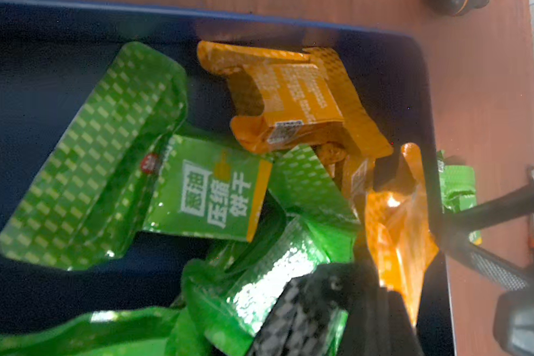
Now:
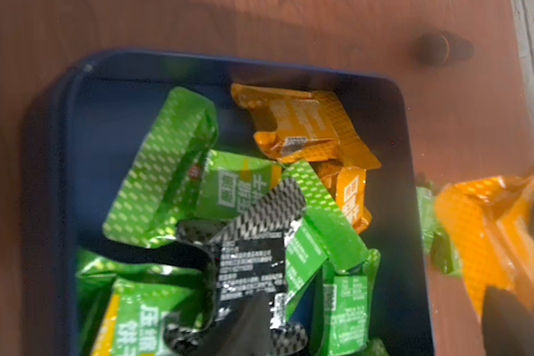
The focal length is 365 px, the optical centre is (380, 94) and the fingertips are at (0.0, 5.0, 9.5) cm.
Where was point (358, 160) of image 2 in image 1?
[366, 145]
